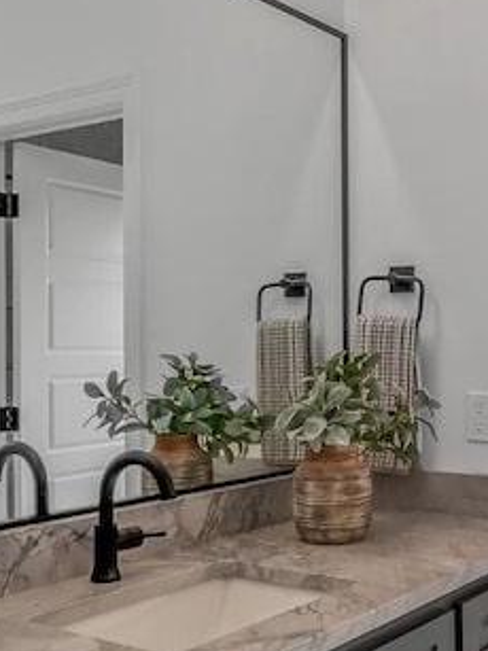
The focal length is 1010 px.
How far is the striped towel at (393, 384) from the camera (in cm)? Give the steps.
Edges: (382, 311), (391, 472)
True size ≈ 38.2 cm
Size in the image = √((391 − 382)² + (472 − 311)²) = 161 px
Distance from the camera = focal length × true size / size in the image = 1010 × 38.2 / 161 = 239.6 cm
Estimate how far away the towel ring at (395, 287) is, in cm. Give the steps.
Edges: (357, 294), (425, 294)
True size ≈ 16.3 cm
Size in the image = 425 − 357 = 68 px
Distance from the camera = focal length × true size / size in the image = 1010 × 16.3 / 68 = 242.1 cm
